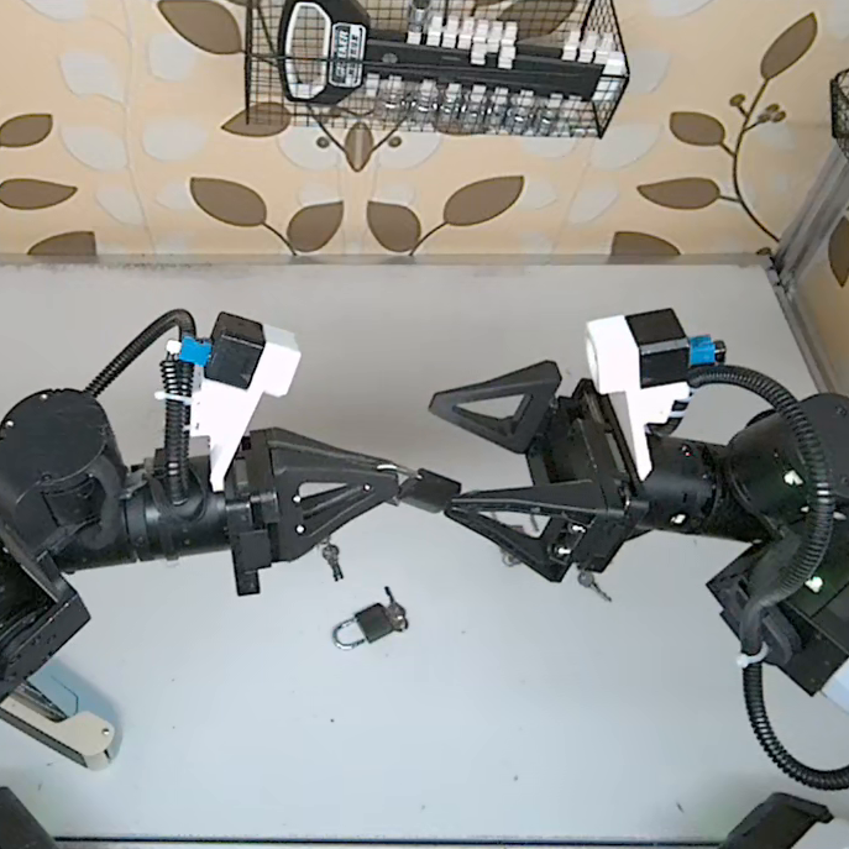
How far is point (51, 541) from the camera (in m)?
0.469
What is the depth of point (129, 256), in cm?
126.2
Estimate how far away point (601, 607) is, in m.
0.924
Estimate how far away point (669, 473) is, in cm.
51.8
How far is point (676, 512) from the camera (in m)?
0.521
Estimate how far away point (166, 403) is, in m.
0.491
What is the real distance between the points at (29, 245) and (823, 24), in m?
1.014
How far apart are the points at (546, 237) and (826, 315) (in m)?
0.379
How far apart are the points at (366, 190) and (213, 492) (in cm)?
74.3
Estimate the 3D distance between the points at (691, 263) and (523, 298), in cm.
24.1
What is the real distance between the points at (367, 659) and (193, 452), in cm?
47.1
